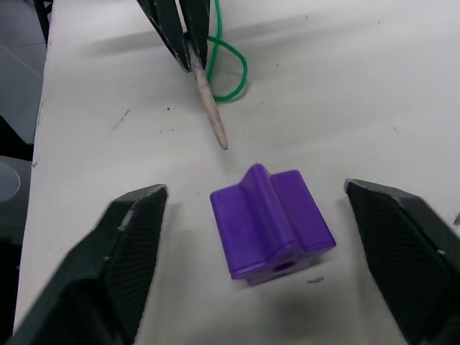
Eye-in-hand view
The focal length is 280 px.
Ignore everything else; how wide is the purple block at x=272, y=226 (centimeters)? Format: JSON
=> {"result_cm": 3.3}
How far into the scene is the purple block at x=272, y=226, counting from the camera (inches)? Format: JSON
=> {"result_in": 3.0}
